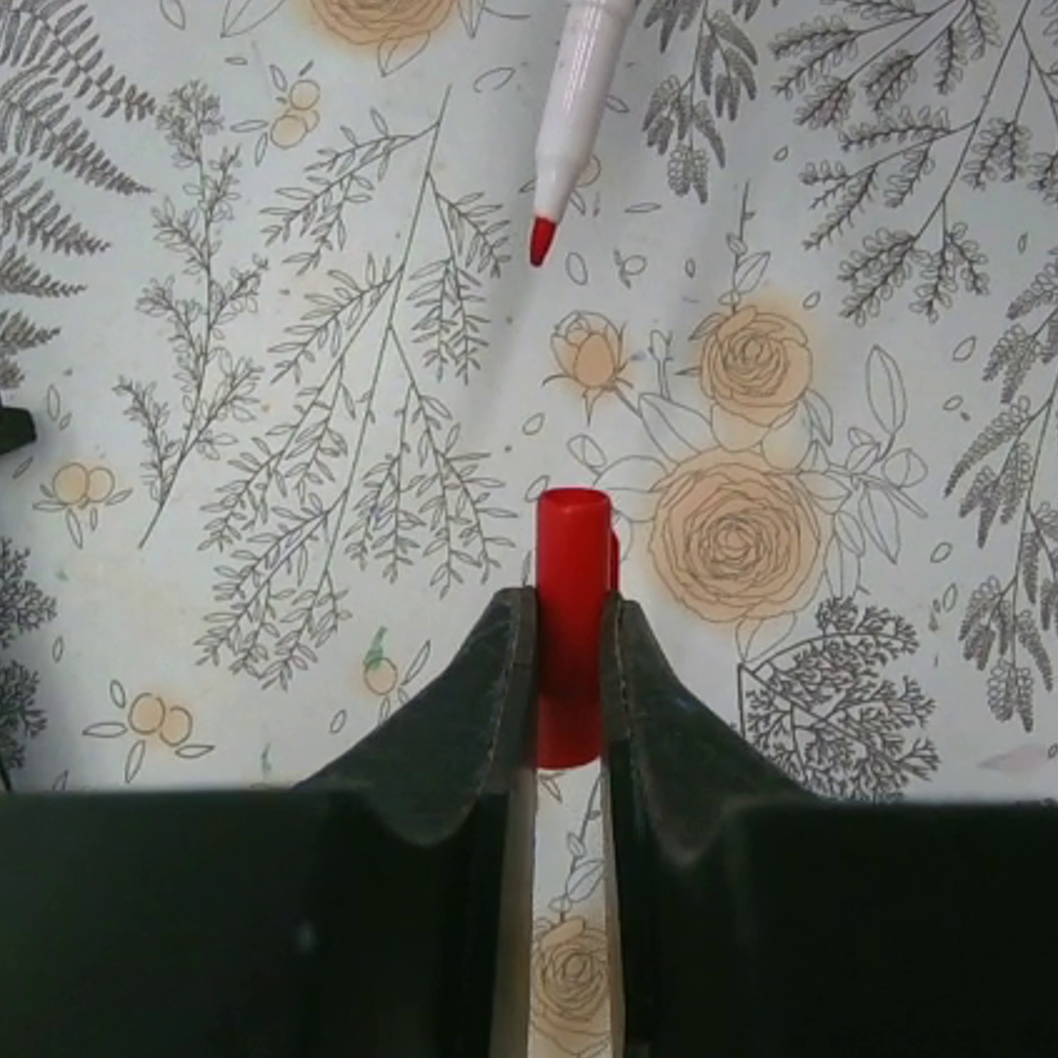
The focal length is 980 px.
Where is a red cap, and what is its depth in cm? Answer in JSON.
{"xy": [576, 561], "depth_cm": 13.9}
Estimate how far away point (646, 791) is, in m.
0.077
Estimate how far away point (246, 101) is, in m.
0.253
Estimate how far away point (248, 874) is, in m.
0.034
